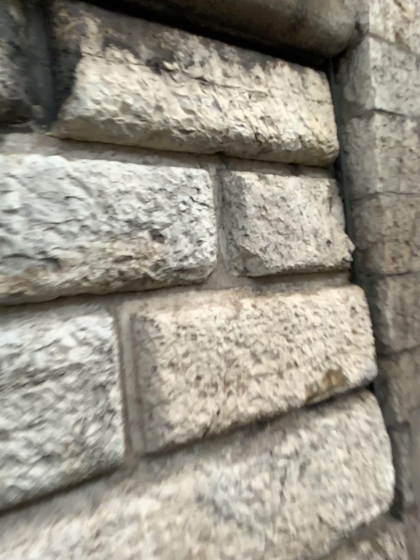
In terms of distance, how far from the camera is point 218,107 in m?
1.46

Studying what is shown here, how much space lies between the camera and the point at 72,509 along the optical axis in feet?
3.58

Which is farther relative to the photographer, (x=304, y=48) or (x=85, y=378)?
(x=304, y=48)

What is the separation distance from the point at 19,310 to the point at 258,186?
825 mm

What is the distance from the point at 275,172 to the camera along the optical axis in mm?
1688

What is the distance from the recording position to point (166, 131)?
4.47 ft

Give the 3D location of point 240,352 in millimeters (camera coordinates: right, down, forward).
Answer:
(93, 232, 1370)

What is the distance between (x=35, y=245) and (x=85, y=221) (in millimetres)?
141

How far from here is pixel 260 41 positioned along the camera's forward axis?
1701 mm

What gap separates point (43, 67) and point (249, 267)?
32.6 inches

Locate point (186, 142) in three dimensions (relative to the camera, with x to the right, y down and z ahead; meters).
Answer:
(-0.07, -0.40, 1.42)

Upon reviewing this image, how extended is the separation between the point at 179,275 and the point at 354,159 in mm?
958

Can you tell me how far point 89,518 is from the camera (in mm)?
1094

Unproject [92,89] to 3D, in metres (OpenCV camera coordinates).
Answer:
(-0.31, -0.48, 1.21)

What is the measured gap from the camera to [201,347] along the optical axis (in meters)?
1.30

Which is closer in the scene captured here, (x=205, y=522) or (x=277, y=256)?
(x=205, y=522)

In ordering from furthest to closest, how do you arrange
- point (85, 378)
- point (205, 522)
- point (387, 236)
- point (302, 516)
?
point (387, 236)
point (302, 516)
point (205, 522)
point (85, 378)

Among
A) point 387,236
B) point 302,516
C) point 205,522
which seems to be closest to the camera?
point 205,522

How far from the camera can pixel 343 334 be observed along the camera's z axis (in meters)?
1.67

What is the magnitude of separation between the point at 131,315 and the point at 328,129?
3.61 feet

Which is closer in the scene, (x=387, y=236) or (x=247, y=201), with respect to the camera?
(x=247, y=201)

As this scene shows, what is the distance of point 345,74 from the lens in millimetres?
1845

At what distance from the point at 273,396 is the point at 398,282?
2.26ft
